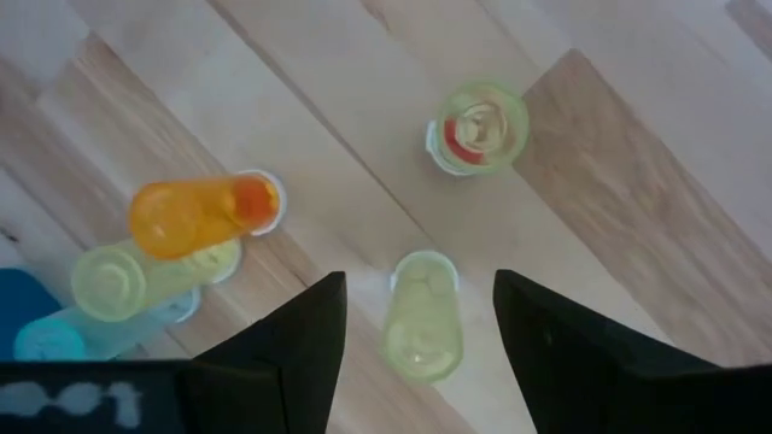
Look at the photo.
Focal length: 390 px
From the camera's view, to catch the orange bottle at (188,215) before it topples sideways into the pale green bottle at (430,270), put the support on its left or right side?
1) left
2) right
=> 2)
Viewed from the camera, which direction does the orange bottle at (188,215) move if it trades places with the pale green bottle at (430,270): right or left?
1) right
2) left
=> 1)
